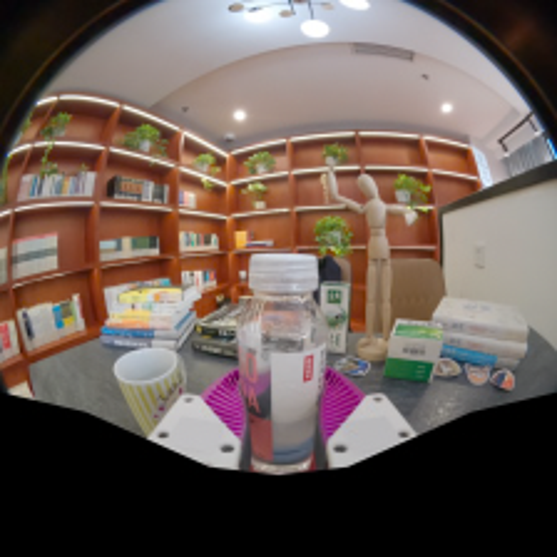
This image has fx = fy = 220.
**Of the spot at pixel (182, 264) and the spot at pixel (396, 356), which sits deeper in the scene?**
The spot at pixel (182, 264)

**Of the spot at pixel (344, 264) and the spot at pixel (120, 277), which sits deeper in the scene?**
The spot at pixel (120, 277)

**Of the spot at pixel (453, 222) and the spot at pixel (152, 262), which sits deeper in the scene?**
The spot at pixel (152, 262)

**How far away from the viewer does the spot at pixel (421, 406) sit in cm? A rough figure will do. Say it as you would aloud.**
Twenty centimetres

